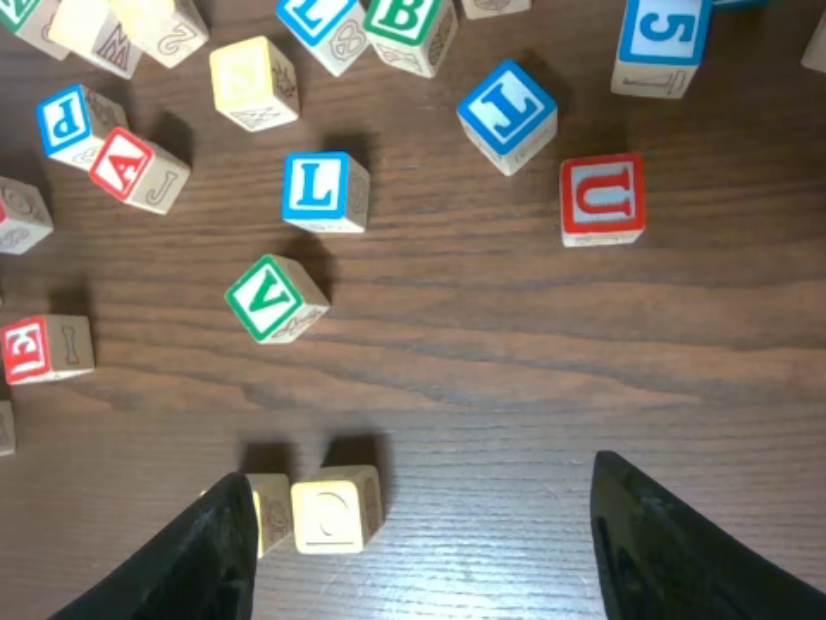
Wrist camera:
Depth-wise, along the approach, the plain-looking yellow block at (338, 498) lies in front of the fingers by 0.107 metres.
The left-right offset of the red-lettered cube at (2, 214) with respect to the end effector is 0.213 metres to the left.
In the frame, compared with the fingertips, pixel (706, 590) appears lower.
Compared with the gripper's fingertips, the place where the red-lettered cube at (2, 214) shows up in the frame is higher.
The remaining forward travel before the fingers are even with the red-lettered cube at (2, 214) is 0.210 metres.
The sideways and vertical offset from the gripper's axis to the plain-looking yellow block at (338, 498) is 0.030 metres to the left and 0.099 metres down.
